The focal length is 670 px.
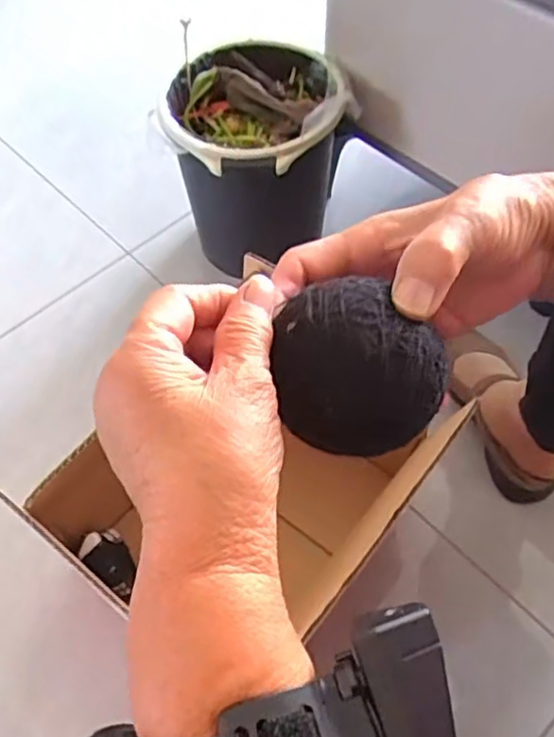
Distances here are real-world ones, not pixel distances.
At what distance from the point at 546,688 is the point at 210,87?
0.789 metres

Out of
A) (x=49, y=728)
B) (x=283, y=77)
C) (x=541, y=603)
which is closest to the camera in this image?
(x=49, y=728)

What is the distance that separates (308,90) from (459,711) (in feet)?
2.484

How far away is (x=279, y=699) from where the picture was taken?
0.692 feet

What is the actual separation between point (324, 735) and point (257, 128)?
2.518ft

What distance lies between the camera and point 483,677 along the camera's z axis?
2.275ft

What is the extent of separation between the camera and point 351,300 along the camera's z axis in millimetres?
273

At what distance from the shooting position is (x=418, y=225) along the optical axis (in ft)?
1.059

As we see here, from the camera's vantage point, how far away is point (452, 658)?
0.714 m

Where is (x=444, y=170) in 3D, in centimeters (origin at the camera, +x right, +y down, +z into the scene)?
(23.0, -27.3, 93.1)

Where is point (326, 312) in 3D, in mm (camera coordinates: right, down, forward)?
(20, -23, 270)

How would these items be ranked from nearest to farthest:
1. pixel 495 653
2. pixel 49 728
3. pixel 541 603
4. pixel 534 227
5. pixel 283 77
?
pixel 534 227, pixel 49 728, pixel 495 653, pixel 541 603, pixel 283 77

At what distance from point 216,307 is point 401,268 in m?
0.079

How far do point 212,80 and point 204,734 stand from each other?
816mm

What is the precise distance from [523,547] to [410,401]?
0.608 metres

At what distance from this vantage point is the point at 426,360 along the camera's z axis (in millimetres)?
271

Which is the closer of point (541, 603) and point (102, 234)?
point (541, 603)

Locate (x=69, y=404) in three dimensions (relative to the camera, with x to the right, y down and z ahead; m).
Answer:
(-0.273, 0.048, 0.867)

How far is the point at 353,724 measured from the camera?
0.225m

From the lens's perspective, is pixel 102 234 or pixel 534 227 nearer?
pixel 534 227

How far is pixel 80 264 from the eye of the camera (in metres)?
1.049

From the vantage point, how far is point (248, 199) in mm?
926

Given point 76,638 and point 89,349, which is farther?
point 89,349
